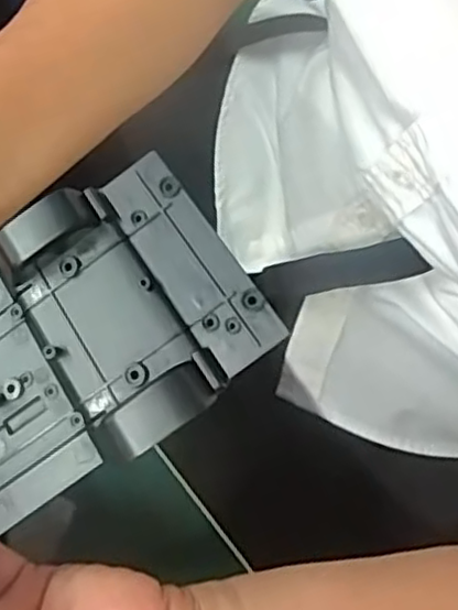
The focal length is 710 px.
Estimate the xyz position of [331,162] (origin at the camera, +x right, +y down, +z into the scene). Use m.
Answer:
(0.067, -0.096, 0.479)

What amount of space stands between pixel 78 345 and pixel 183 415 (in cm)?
4.2

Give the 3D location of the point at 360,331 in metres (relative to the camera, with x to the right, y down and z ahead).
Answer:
(0.084, 0.014, 0.500)

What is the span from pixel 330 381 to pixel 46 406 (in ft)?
1.001

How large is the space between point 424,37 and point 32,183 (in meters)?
0.169

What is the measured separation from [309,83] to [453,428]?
239mm

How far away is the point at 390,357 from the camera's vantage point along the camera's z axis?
0.499 metres

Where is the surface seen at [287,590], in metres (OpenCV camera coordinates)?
(0.017, 0.092, 0.263)

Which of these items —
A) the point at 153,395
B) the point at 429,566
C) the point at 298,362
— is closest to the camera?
the point at 153,395

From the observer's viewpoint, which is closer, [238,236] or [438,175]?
[438,175]

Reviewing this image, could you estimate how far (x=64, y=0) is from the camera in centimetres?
27.7

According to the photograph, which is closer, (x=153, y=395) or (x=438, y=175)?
(x=153, y=395)

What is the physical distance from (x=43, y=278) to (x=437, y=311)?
0.300m

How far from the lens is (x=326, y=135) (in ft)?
1.569

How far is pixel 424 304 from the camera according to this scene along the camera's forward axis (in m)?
0.464

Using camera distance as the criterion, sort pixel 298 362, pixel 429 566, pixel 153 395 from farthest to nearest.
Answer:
pixel 298 362 > pixel 429 566 > pixel 153 395

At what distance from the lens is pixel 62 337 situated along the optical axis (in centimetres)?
22.2

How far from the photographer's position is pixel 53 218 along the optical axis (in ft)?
0.702

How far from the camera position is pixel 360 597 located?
0.881ft

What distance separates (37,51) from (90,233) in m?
0.102

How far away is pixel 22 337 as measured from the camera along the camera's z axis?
0.744ft

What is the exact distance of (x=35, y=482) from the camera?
0.728ft

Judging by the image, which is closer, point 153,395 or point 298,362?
point 153,395
